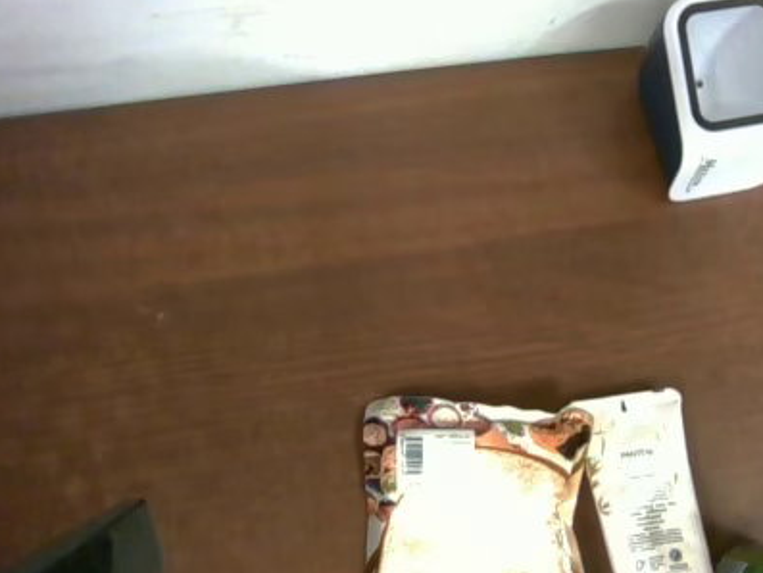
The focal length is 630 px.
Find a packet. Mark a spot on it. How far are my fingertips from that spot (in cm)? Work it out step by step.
Where the fingertips would meet: pixel (468, 530), depth ≈ 9.5 cm
Packet: pixel (473, 464), depth ≈ 39.4 cm
Forward = object depth - fingertip depth = 39.4 - 9.5 = 29.9 cm
Right of the fingertips ≈ 0.0 cm
Down from the fingertips ≈ 6.4 cm
Straight-line distance = √(forward² + right² + down²) = √(29.9² + 0.0² + 6.4²) = 30.6 cm
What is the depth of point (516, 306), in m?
0.45
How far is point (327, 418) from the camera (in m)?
0.42
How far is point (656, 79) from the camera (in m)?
0.45
